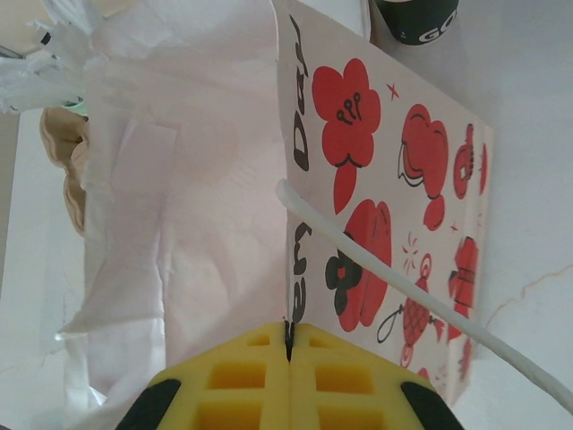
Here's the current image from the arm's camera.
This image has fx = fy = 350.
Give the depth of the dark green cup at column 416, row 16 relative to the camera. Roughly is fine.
The depth of the dark green cup at column 416, row 16 is 30 centimeters.
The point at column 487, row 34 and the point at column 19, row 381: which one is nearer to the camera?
Looking at the point at column 487, row 34 and the point at column 19, row 381, the camera sits closer to the point at column 487, row 34.
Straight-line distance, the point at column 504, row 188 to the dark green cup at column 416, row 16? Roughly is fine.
The actual distance between the point at column 504, row 188 and the dark green cup at column 416, row 16 is close to 17 centimeters.
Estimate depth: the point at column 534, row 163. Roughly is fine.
The camera sees the point at column 534, row 163 at a depth of 31 centimeters.
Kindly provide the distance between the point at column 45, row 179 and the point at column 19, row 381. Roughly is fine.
In the real scene, the point at column 45, row 179 and the point at column 19, row 381 are separated by 36 centimeters, point to point.
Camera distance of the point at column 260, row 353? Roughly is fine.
Relative to the camera, the point at column 260, row 353 sits at a depth of 7 centimeters.
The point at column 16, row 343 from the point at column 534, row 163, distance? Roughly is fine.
As the crow flies, the point at column 16, row 343 to the point at column 534, row 163 is 81 centimeters.
